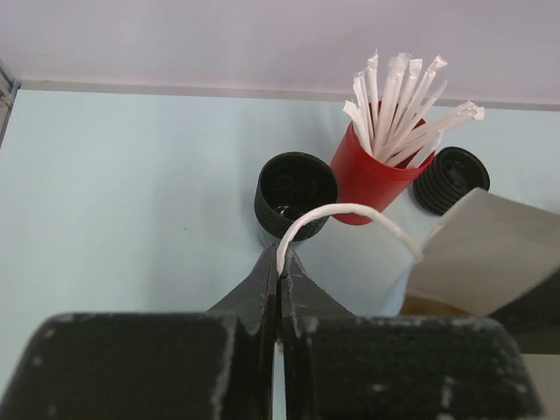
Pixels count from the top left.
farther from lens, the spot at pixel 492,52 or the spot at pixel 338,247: spot at pixel 492,52
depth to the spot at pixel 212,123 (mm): 553
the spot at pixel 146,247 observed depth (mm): 449
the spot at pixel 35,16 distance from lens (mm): 447
